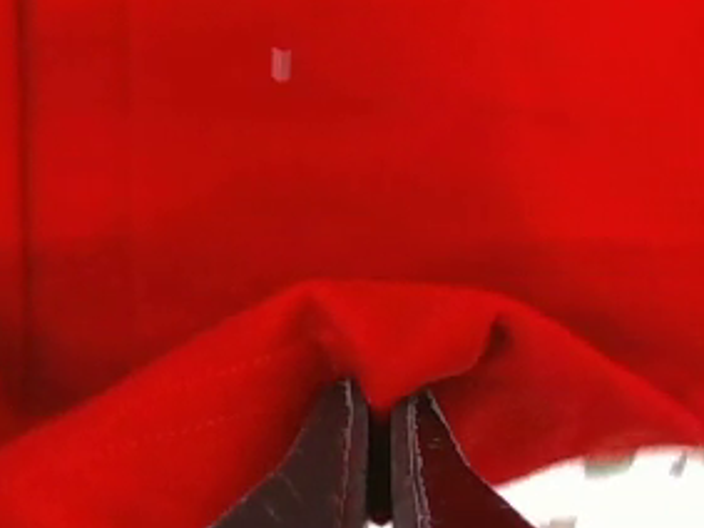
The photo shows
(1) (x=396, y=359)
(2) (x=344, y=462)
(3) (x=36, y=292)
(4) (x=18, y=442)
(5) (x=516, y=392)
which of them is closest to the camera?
(2) (x=344, y=462)

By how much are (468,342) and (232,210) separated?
6.6 centimetres

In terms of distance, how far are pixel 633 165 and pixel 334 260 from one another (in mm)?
62

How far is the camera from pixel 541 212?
18.9 cm

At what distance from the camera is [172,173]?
0.201m

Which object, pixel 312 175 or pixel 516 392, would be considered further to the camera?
pixel 312 175

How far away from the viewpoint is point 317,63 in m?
0.188

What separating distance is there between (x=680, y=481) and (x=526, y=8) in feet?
0.345

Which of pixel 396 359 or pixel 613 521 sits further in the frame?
pixel 613 521

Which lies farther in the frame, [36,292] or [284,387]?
[36,292]

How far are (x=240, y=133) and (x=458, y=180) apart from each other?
0.145 feet

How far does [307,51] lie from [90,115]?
1.89 inches

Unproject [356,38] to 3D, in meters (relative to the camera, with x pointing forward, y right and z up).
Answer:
(0.185, 0.001, 0.042)

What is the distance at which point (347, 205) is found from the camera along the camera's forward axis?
0.196 metres

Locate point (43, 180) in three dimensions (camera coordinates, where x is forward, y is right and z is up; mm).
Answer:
(208, -64, 17)

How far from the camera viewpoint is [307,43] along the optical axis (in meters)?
0.187

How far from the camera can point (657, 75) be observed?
17.8 cm

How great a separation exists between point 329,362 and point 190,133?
2.63 inches

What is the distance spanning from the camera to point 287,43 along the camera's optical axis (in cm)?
18.7

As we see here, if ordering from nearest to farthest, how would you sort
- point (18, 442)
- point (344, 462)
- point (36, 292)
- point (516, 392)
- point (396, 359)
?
point (344, 462) < point (396, 359) < point (516, 392) < point (18, 442) < point (36, 292)

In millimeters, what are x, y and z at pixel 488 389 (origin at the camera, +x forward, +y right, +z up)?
(170, 24, -22)

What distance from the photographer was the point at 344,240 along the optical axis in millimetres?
198

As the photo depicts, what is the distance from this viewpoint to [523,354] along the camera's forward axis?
0.551ft
